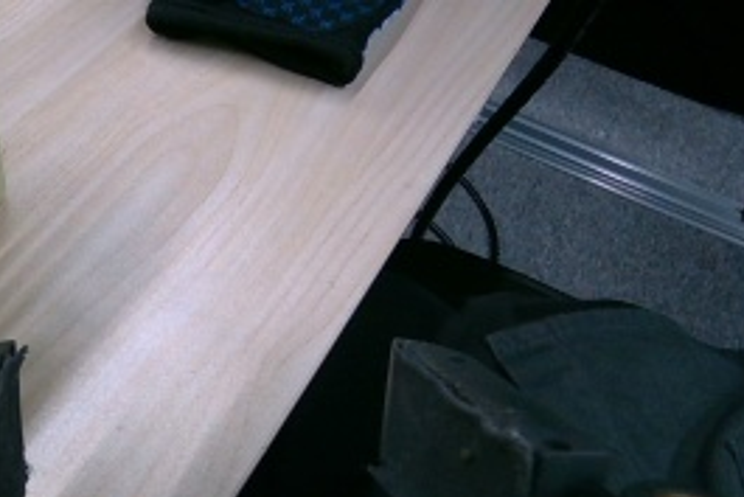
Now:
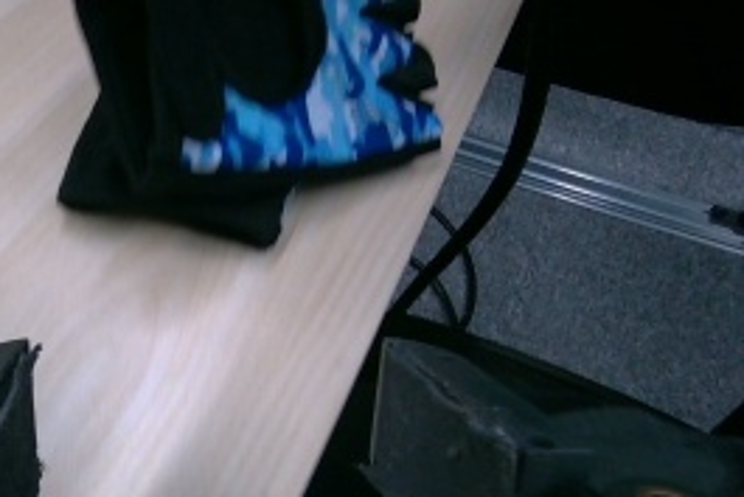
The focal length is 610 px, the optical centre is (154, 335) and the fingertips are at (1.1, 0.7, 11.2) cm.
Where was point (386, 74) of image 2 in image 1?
out of view
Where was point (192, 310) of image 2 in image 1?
[270, 128]
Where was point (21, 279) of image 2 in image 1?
[103, 90]
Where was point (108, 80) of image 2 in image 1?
out of view
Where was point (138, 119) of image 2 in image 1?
out of view
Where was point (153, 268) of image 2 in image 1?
[234, 90]
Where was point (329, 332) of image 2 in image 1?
[401, 160]
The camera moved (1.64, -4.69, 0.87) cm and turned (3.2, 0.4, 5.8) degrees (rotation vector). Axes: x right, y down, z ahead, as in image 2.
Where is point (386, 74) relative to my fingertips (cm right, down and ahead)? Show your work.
In image 1: out of view, so can't triangulate
Depth: about 19.6 cm
Right of the camera = (x - centre x) * depth / focal length = (386 - 154) * 19.6 / 610 = 7.5 cm
Down from the camera = (y - centre y) * depth / focal length = (74 - 335) * 19.6 / 610 = -8.4 cm
Offset = (right, down, depth) - fingertips = (7.5, -8.4, 19.6) - (1.1, 0.7, 11.2) = (6.4, -9.1, 8.4) cm
Between the fingers? no
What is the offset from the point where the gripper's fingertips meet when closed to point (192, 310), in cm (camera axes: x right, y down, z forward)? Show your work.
In image 1: (270, 128)
Lens distortion: small
Without the rotation = (270, 128) rotated by (-3.2, -0.4, -5.8) degrees = (244, 155)
Parallax in y = 155 - 310 = -155 px
Pixels from centre = 155 - 335 = -180 px
Depth = (focal length * move down - pixels from centre * move ahead) / parallax = (610 * (-4.69) - (-180) * 0.87) / (-155) = (-2860.9 - (-156.6)) / (-155) = -2704.3 / (-155) = 17.4 cm
Right of the camera = (x - centre x) * depth / focal length = (192 - 154) * 17.4 / 610 = 1.1 cm
Down from the camera = (y - centre y) * depth / focal length = (310 - 335) * 17.4 / 610 = -0.7 cm
Offset = (right, down, depth) - fingertips = (1.1, -0.7, 17.4) - (1.1, 0.7, 11.2) = (0.0, -1.4, 6.2) cm
Between the fingers? no
